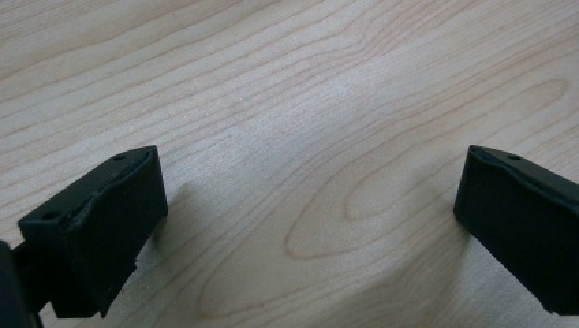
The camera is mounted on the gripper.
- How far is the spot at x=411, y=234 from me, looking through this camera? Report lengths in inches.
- About 3.7in from the camera.
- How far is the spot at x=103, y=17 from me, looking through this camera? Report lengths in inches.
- About 5.0in from the camera.
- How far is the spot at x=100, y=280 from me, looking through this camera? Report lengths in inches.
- About 2.4in from the camera.
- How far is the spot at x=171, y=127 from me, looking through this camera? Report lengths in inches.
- About 4.3in from the camera.
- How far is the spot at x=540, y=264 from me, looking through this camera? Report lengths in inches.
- About 2.5in from the camera.
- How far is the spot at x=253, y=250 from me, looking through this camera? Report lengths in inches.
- About 3.6in from the camera.
